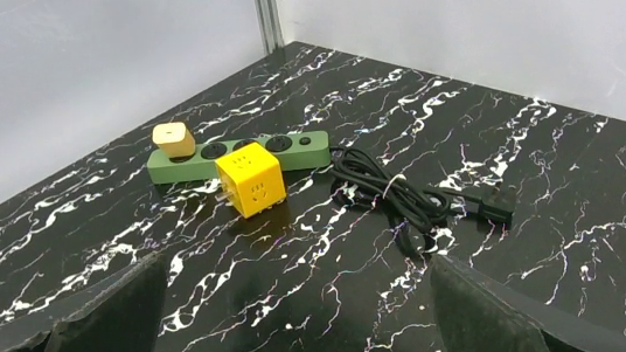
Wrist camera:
The width of the yellow cube adapter near [248, 172] is 3.0 inches.
From the lens, the green power strip is about 23.5 inches away.
